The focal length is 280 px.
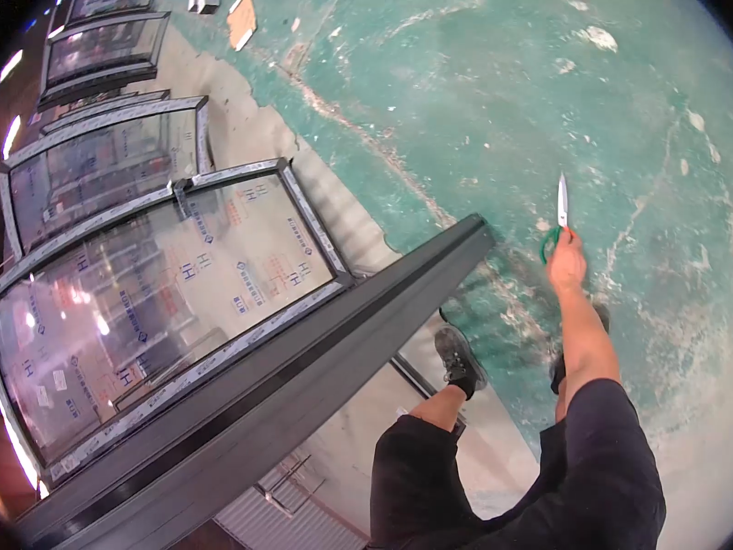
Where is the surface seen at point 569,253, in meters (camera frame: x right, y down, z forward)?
(0.445, -0.054, 0.502)

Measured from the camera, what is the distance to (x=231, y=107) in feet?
3.66

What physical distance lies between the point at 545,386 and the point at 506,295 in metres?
0.36

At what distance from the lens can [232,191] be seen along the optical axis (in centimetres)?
136.1

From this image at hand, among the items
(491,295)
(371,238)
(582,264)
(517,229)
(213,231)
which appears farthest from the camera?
(213,231)

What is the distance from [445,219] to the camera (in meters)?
0.78

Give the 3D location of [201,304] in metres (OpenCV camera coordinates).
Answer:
(-1.641, 0.271, 2.445)

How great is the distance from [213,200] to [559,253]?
1.70 metres

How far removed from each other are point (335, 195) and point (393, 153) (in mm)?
282

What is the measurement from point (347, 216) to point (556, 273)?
695 millimetres

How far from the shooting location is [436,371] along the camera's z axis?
0.99 m

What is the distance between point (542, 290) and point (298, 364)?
2.190 ft

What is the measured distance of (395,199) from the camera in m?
0.85

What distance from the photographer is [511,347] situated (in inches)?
30.84

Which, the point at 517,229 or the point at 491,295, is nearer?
the point at 517,229

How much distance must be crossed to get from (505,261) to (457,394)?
1.316 ft

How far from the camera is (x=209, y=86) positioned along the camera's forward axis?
1.16 metres

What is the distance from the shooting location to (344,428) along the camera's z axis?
5.318ft

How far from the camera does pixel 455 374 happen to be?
0.83 meters

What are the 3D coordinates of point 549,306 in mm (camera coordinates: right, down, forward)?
(505, 82, 658)

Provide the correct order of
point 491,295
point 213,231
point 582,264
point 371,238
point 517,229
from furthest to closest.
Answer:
point 213,231 → point 371,238 → point 491,295 → point 517,229 → point 582,264

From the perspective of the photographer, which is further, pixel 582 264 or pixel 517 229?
pixel 517 229

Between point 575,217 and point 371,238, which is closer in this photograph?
point 575,217
